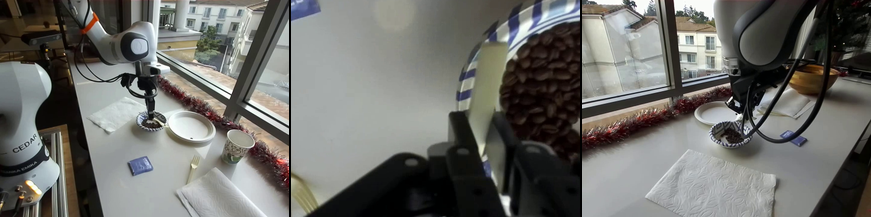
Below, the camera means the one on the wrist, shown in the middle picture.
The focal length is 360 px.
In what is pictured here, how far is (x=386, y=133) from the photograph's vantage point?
0.992 feet

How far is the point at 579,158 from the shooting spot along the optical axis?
128 mm

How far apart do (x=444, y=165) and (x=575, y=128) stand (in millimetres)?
161

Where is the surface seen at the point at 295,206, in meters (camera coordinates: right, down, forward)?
(-0.144, 0.101, 0.372)

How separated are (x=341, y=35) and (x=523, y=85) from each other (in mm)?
137

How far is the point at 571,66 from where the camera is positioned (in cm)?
23.9

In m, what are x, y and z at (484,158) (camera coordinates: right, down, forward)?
(0.023, 0.023, 0.176)

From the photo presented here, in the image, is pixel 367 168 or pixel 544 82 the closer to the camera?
pixel 544 82

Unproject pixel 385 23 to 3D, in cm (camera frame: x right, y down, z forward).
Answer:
(-3.6, -6.1, 25.6)

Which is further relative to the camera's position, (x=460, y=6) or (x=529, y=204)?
(x=460, y=6)

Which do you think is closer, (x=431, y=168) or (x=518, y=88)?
(x=431, y=168)

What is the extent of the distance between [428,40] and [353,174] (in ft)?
0.498

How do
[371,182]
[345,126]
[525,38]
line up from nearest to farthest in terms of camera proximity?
1. [371,182]
2. [525,38]
3. [345,126]

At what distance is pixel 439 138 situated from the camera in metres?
0.292

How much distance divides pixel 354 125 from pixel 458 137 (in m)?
0.179

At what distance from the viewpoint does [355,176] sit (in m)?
0.335

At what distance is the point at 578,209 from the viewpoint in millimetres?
94

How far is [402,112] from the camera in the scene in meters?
0.289

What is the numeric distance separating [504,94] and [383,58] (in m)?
0.092

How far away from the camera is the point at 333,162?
0.332 m

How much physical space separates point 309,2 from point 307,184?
181mm

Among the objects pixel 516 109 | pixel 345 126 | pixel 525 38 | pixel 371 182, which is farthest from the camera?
pixel 345 126

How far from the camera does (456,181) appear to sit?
0.105 meters
